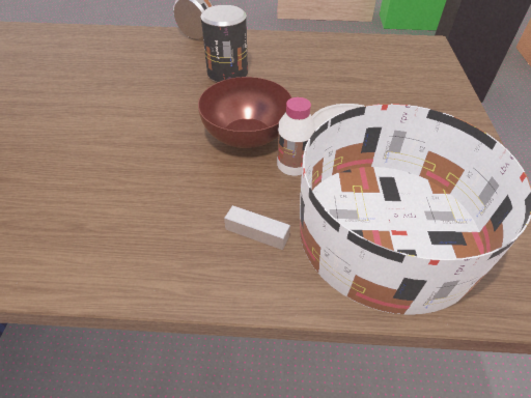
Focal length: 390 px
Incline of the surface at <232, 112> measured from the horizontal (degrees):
40
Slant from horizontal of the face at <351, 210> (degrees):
0
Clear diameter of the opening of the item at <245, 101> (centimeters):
13
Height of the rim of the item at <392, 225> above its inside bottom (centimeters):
10
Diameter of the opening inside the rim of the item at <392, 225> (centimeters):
22
